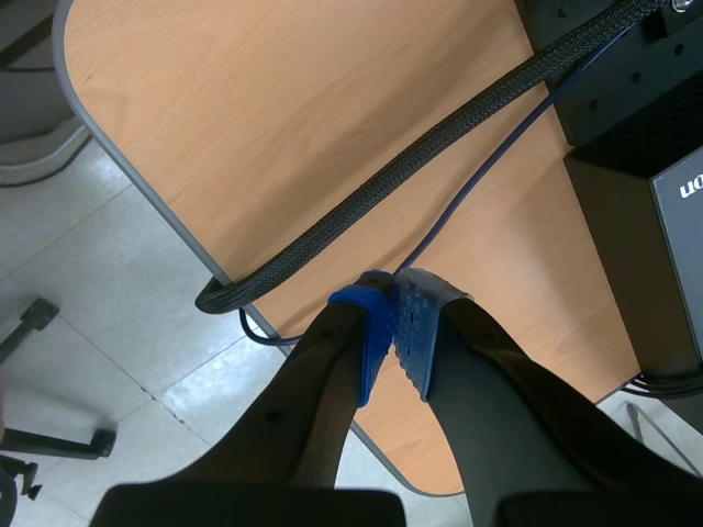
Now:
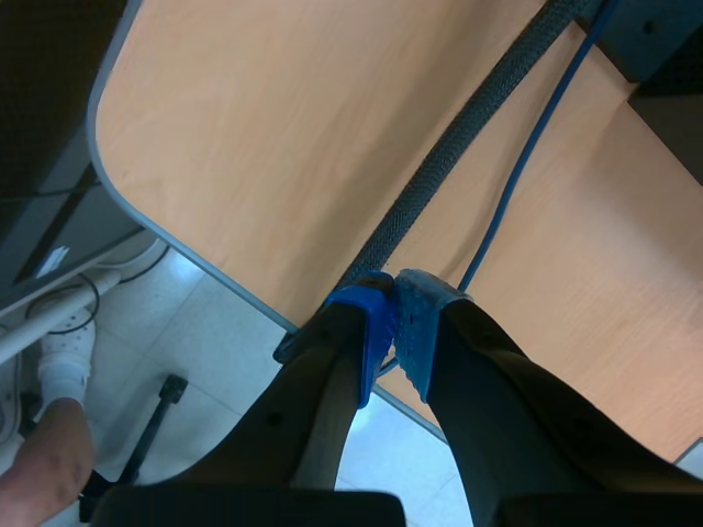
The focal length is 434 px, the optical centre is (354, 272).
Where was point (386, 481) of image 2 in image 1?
hidden
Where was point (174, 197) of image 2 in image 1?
[138, 118]
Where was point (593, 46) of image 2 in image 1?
[551, 105]
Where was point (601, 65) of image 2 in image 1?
[552, 122]
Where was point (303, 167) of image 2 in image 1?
[280, 129]
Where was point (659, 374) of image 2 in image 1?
hidden
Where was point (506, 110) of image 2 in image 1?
[471, 135]
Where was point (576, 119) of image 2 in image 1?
[522, 160]
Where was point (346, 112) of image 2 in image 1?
[335, 90]
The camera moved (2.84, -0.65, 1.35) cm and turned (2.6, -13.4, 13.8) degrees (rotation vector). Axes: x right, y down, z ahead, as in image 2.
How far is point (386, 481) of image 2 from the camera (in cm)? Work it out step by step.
In image 1: hidden, so can't triangulate
Depth by eye ~ 121.2 cm
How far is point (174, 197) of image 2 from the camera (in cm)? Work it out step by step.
In image 1: (138, 118)
Lens distortion: small
With the camera's turn undone = (138, 118) rotated by (-2.6, 13.4, -13.8) degrees = (230, 191)
Disparity in x = 230 - 174 = 56 px
Pixels from centre = 230 - 354 = -124 px
Depth = (focal length * move right - pixels from centre * move ahead) / disparity = (434 * 2.84 - (-124) * 1.35) / 56 = (1232.56 - (-167.4)) / 56 = 1399.96 / 56 = 25.0 cm
